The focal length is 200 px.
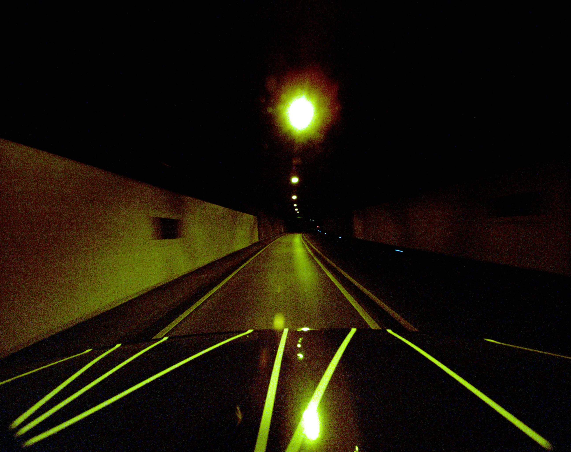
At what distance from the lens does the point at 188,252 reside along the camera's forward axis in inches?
266

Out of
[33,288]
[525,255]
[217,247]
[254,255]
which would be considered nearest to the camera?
[33,288]

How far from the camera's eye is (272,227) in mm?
31531

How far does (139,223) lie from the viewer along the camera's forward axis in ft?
15.3

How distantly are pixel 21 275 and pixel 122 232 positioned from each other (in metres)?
1.67

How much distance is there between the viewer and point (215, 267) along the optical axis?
8.10 m

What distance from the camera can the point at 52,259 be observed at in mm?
2888

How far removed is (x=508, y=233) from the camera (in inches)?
221

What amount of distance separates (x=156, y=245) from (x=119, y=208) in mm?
1363

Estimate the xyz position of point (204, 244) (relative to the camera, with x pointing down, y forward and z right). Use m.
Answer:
(0.65, 8.03, -3.28)

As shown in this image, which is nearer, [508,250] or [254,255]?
[508,250]

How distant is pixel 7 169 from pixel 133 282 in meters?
2.65

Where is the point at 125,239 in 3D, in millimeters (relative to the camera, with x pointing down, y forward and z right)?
(229, 4192, -3381)

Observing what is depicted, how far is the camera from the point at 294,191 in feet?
57.8

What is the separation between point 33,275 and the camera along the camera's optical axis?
8.74 ft

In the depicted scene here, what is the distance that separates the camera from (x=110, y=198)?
3928mm

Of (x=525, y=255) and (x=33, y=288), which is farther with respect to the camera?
(x=525, y=255)

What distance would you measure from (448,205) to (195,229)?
957 cm

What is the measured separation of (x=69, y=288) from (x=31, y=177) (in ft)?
5.44

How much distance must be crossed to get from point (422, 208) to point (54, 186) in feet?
37.7

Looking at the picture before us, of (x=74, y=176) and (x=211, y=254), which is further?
(x=211, y=254)

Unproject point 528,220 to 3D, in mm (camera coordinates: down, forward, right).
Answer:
(-194, 5152, 6218)

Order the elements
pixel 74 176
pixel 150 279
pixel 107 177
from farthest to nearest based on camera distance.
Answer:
1. pixel 150 279
2. pixel 107 177
3. pixel 74 176
